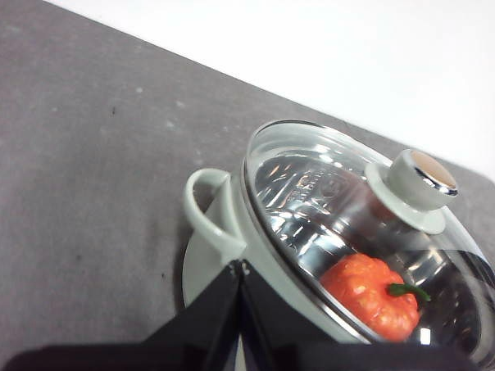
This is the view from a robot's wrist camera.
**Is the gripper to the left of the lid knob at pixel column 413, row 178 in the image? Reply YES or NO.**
YES

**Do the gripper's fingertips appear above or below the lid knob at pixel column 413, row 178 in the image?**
Below.

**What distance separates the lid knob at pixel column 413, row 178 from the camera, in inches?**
About 9.9 in.

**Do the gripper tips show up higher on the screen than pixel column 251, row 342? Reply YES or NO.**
YES.

